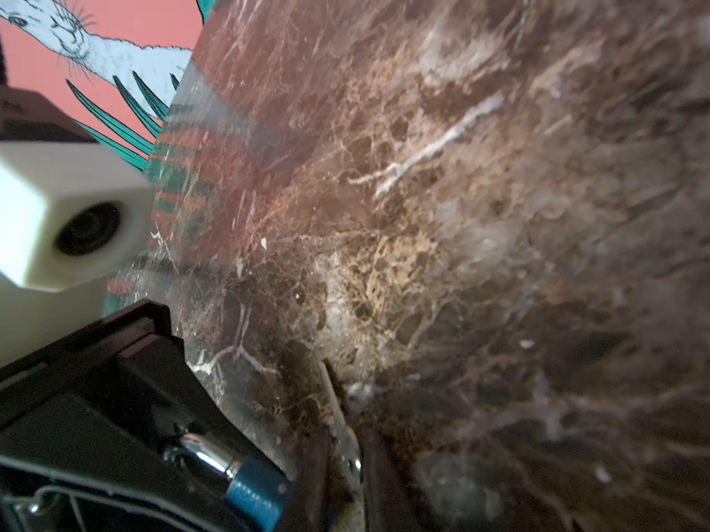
depth of the surface at (x=167, y=365)	11.7 centimeters
deeper of the shackle seen at (x=208, y=453) and the surface at (x=117, y=321)	the surface at (x=117, y=321)
farther from camera (the surface at (x=155, y=415) vs the surface at (x=496, y=191))	the surface at (x=155, y=415)
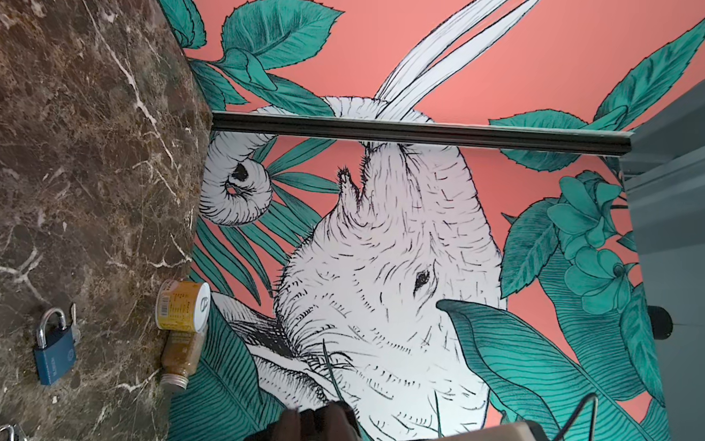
depth of the surface at (x=538, y=298)	80.7 centimeters
deeper of the surface at (x=158, y=372) and the surface at (x=385, y=176)	the surface at (x=385, y=176)
farther from camera (the surface at (x=550, y=356) vs the surface at (x=54, y=301))	the surface at (x=550, y=356)
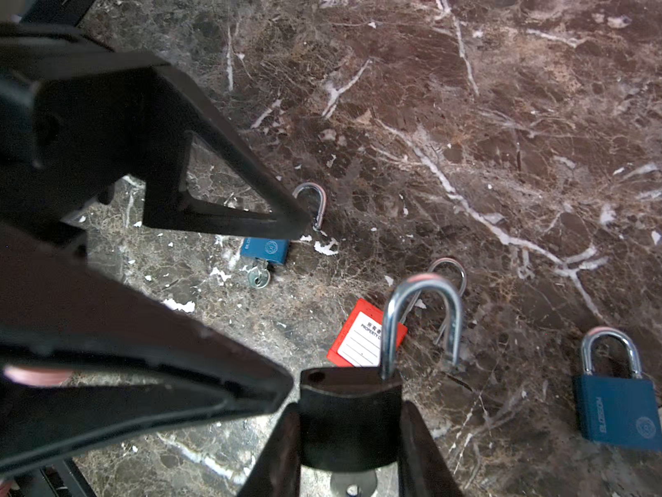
depth of the bench seen at (x=553, y=128)	21.3 centimeters
deeper of the surface at (x=123, y=250) and the surface at (x=231, y=425)	the surface at (x=123, y=250)
farther from camera (the surface at (x=511, y=52) vs the surface at (x=186, y=200))	the surface at (x=511, y=52)
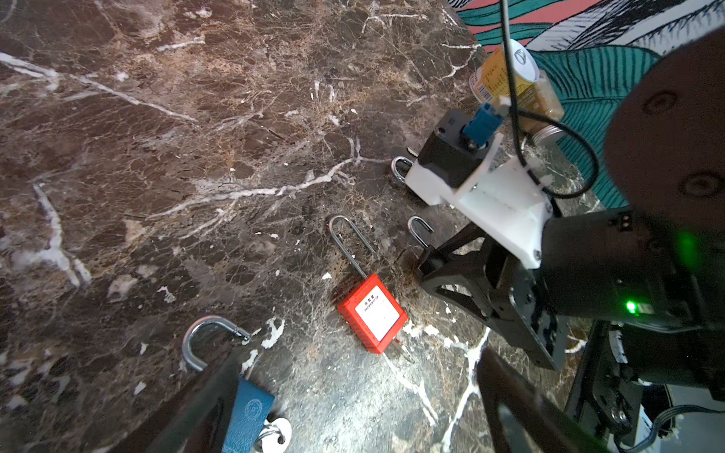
depth of the blue padlock seen at (x=247, y=411)	15.7 centimeters
deeper of the surface at (x=355, y=186) and the surface at (x=603, y=330)	the surface at (x=603, y=330)
farther from camera (the surface at (x=182, y=372) vs the surface at (x=279, y=231))	the surface at (x=279, y=231)
